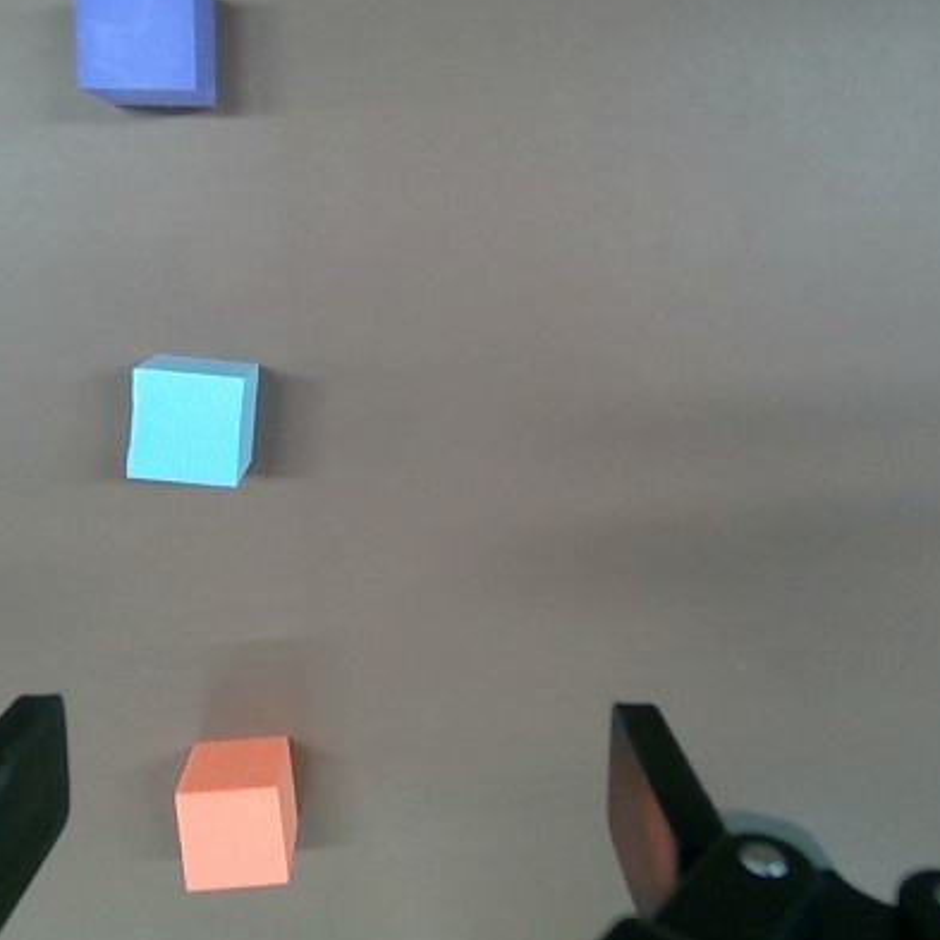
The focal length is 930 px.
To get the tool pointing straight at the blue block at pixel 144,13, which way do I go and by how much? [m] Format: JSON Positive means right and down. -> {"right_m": -0.119, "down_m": -0.212}
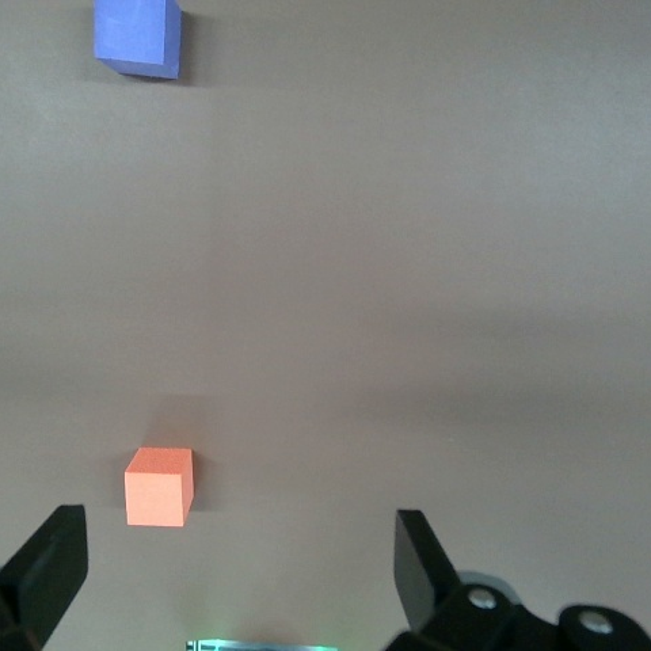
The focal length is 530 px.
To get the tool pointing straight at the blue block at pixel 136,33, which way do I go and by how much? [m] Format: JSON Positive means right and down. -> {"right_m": -0.107, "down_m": -0.274}
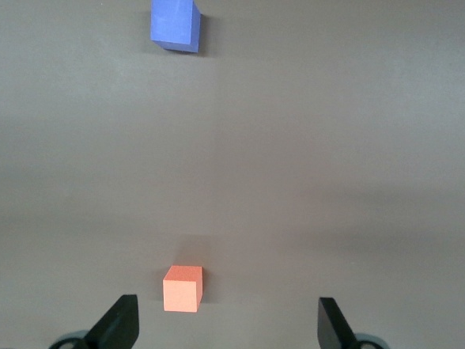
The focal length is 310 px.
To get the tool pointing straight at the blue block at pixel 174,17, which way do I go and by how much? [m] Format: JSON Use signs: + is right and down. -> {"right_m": -0.098, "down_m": -0.278}
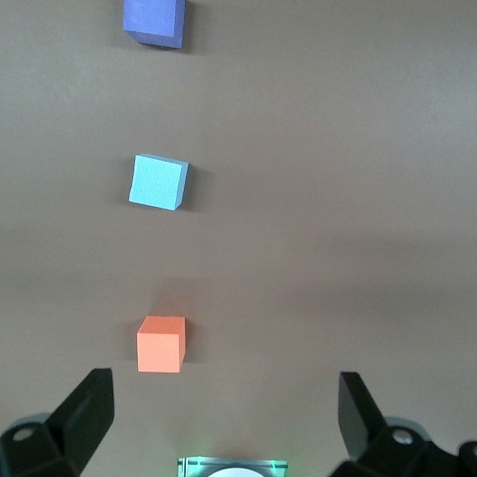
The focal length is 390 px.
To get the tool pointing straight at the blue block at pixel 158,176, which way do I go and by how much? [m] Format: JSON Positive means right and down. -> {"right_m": -0.110, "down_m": -0.103}
